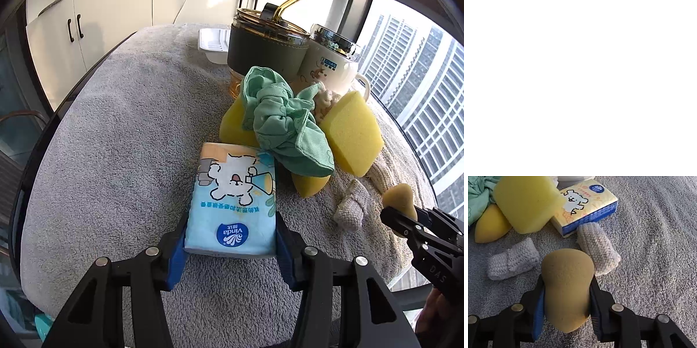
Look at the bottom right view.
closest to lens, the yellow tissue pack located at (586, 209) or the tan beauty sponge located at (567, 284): tan beauty sponge
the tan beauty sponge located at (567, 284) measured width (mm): 28
